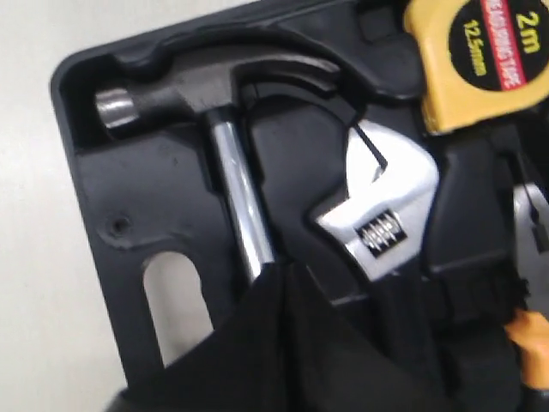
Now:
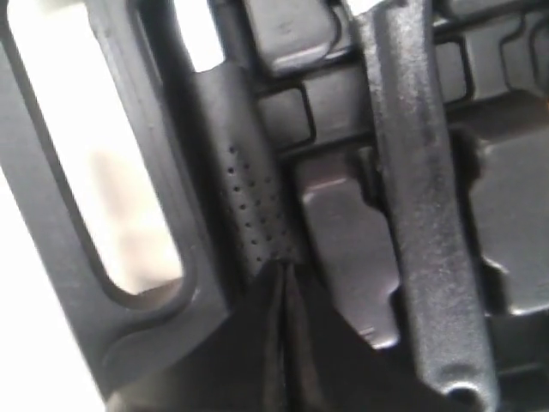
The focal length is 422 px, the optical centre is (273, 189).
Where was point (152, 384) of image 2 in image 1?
on the gripper
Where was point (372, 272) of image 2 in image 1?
out of view
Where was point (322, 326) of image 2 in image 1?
on the gripper
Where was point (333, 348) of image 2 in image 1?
on the gripper
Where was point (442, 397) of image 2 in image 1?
on the gripper
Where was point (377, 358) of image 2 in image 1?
on the gripper
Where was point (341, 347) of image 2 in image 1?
on the gripper
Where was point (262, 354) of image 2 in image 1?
on the gripper
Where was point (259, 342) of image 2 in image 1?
on the gripper
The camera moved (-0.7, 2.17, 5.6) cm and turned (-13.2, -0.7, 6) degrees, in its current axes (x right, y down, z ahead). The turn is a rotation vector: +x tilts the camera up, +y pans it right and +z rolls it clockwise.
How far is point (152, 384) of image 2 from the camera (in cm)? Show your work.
In image 1: it moves with the camera, so can't triangulate
Depth ≈ 5.9 cm
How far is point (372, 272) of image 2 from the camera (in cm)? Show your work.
In image 1: out of view, so can't triangulate
Depth ≈ 11.9 cm
